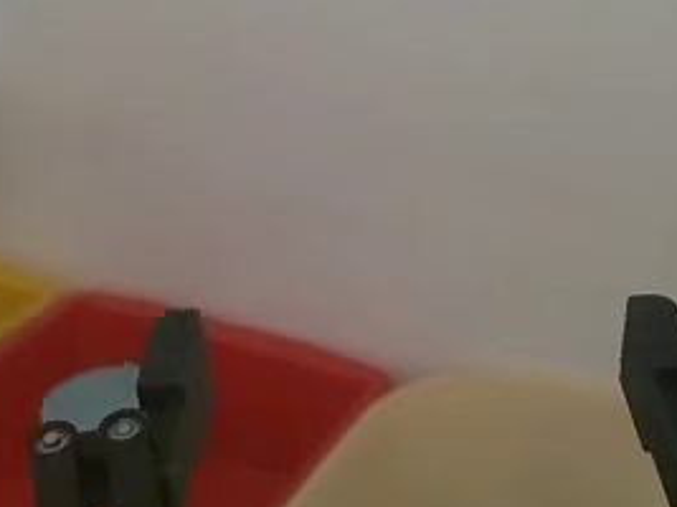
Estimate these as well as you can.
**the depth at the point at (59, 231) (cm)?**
55.9 cm

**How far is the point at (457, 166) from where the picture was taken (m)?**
0.405 m

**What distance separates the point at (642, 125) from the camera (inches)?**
14.0 in

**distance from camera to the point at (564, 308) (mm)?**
412 mm

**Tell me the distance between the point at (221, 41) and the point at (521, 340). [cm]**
18.4 cm

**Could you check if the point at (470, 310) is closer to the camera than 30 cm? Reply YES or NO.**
NO

